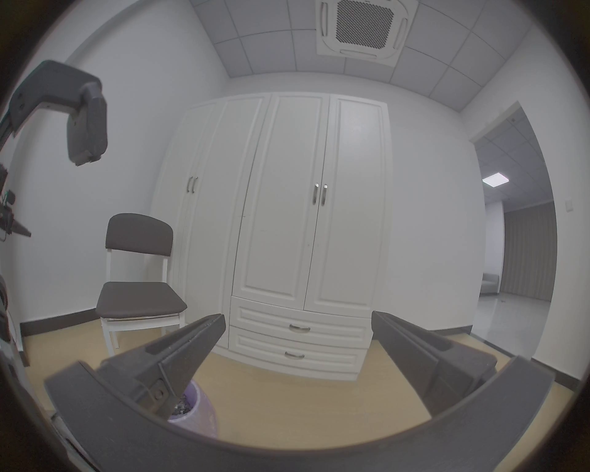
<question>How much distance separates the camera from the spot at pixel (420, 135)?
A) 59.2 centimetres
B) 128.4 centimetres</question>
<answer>B) 128.4 centimetres</answer>
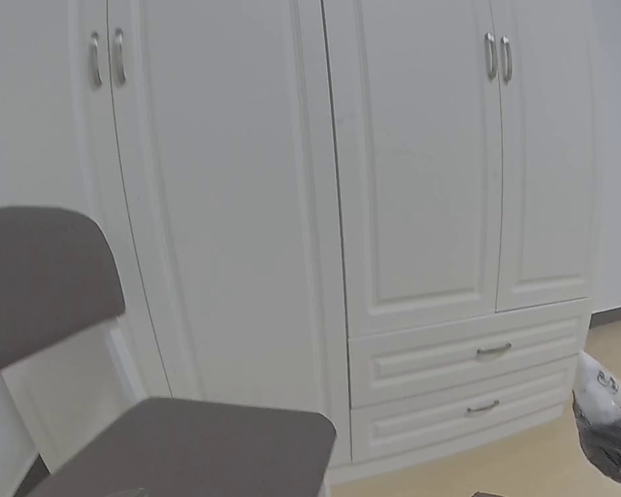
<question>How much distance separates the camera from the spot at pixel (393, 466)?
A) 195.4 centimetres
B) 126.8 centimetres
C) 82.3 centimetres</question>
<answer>C) 82.3 centimetres</answer>
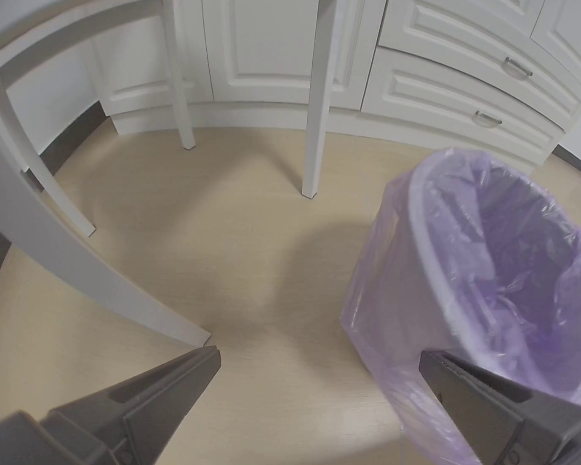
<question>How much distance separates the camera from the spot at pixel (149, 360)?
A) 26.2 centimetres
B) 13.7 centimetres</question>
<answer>A) 26.2 centimetres</answer>
